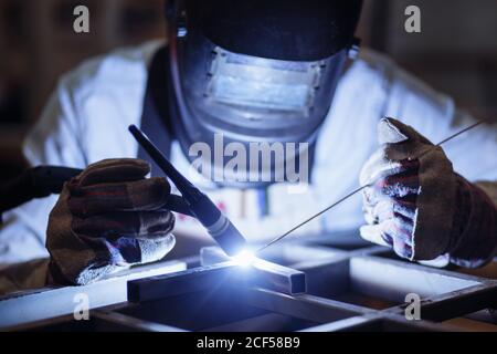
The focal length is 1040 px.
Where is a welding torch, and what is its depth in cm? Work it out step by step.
Location: (196, 200)
Endpoints: (129, 126), (241, 251)
Apparent span = sqrt((241 - 129)**2 + (251 - 126)**2) = 168 px
Physical span ~ 19.7 cm
Depth = focal length * physical span / apparent span = 1040 * 19.7 / 168 = 122.0 cm
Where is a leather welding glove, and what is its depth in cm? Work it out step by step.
Location: (108, 221)
Endpoints: (50, 268), (164, 178)
Apparent span = sqrt((164 - 50)**2 + (268 - 178)**2) = 145 px
Physical span ~ 17.2 cm
Depth = focal length * physical span / apparent span = 1040 * 17.2 / 145 = 123.4 cm
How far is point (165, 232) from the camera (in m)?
1.28
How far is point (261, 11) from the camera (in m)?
1.36
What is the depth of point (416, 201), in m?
1.26
